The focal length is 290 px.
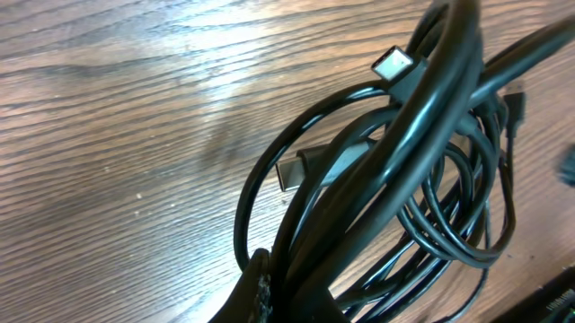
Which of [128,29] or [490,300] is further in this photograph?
[490,300]

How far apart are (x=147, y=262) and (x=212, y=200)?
5.5 cm

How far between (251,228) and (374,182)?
0.486 ft

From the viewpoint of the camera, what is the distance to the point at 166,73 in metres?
0.16

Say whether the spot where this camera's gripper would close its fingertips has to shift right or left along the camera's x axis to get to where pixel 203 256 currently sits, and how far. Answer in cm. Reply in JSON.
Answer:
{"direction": "left", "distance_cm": 5.5}

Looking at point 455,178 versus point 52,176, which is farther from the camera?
point 455,178

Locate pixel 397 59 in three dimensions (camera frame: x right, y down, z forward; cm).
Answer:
(3.4, -3.2, 9.0)

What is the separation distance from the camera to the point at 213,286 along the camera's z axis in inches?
7.88

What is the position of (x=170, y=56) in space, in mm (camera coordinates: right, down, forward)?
(-66, -59, 162)

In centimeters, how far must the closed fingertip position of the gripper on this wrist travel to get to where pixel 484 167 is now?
9.0

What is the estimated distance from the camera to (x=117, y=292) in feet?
0.58

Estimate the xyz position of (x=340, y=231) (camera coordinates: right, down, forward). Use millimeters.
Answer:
(12, 16, 69)

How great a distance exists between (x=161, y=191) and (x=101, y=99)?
2.37 inches

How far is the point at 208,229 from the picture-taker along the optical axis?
190mm

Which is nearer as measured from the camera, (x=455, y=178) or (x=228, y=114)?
(x=228, y=114)

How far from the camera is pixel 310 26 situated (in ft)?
0.61

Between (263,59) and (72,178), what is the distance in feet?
0.42

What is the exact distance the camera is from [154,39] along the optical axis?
15.7 cm

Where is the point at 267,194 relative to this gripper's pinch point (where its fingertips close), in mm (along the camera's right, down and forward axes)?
(-13, -12, 104)

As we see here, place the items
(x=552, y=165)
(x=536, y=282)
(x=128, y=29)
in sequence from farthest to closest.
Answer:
(x=536, y=282)
(x=552, y=165)
(x=128, y=29)

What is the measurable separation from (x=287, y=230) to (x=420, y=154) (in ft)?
0.14

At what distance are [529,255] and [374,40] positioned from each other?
12.17 inches

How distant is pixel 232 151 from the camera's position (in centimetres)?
18.5

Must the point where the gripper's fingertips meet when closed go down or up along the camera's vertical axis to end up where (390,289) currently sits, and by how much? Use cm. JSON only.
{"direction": "down", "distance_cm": 2.3}

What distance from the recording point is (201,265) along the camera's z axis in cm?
19.4

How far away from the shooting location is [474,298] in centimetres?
30.1

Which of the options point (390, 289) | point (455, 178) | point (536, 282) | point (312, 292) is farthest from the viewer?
point (536, 282)
